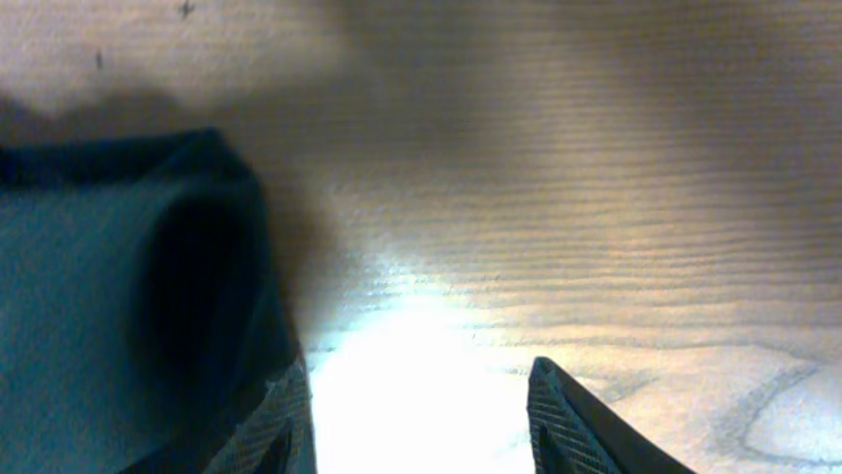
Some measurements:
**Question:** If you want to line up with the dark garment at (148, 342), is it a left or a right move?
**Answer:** left

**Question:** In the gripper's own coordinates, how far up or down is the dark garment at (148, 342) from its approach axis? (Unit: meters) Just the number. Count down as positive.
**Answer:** 0.040

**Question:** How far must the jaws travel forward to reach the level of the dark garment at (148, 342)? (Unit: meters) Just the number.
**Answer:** 0.065

